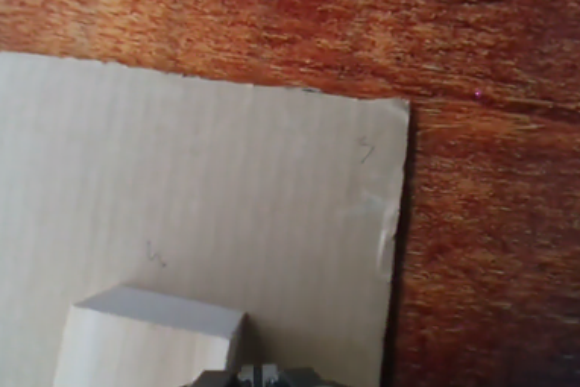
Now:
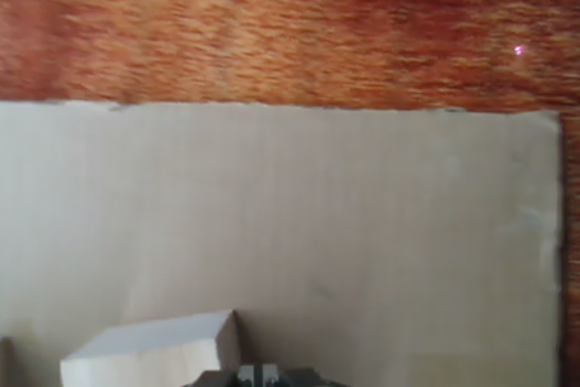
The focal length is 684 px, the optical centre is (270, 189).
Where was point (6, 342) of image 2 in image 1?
out of view
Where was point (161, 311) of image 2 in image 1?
out of view
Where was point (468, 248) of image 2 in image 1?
[309, 229]
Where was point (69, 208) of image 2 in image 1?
out of view
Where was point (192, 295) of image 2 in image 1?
[28, 250]
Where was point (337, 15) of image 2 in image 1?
out of view
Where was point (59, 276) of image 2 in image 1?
out of view
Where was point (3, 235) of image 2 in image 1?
out of view
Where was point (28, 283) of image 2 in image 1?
out of view
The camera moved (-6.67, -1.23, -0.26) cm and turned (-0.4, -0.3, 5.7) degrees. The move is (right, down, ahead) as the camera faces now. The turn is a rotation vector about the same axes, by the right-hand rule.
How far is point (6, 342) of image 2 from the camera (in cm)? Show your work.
Match in image 1: out of view, so can't triangulate
Estimated depth ~ 30.9 cm
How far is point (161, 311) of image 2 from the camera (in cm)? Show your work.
Match in image 1: out of view, so can't triangulate
Estimated depth ~ 30.5 cm
